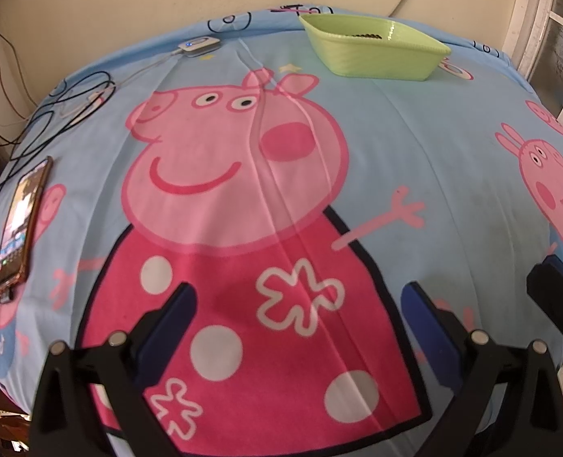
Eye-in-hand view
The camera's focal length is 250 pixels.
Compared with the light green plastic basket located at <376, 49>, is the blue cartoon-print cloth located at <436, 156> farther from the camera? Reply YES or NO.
NO

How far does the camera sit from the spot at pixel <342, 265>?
13.0 centimeters

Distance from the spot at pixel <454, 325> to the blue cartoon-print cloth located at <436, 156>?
14.9 centimeters

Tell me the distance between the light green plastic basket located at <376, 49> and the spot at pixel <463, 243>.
20.6 centimeters

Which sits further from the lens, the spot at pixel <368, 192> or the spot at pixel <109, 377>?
The spot at pixel <368, 192>

